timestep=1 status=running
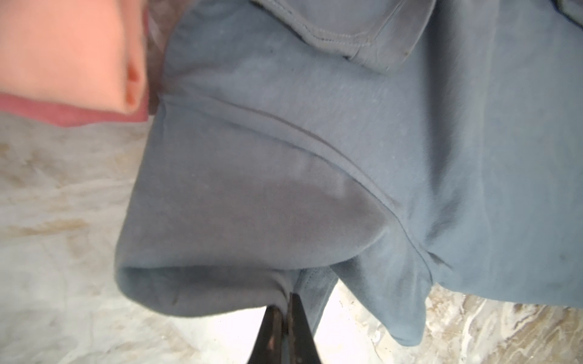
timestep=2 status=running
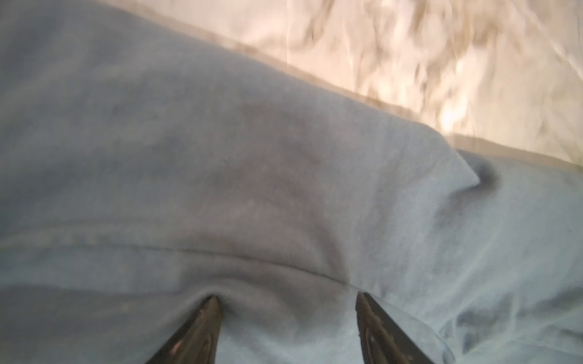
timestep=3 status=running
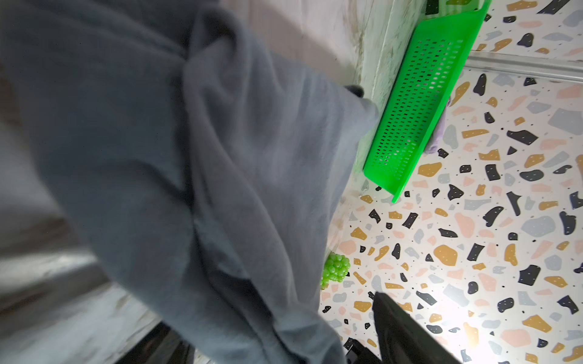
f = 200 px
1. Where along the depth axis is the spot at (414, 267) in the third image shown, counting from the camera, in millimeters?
664
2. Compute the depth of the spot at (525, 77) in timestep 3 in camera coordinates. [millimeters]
507
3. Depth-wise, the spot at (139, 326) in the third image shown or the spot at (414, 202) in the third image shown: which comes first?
spot at (139, 326) in the third image shown
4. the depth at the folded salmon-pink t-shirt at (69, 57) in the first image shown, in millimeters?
64
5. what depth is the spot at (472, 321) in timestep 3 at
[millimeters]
604
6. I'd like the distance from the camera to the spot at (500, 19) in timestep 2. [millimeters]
142
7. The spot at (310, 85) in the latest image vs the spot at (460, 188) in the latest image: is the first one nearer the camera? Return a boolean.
true
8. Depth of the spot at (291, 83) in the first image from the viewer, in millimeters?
123
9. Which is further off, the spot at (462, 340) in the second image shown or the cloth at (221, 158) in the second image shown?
spot at (462, 340) in the second image shown
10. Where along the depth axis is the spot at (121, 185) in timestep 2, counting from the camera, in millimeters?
87
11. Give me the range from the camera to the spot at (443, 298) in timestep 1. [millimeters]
177
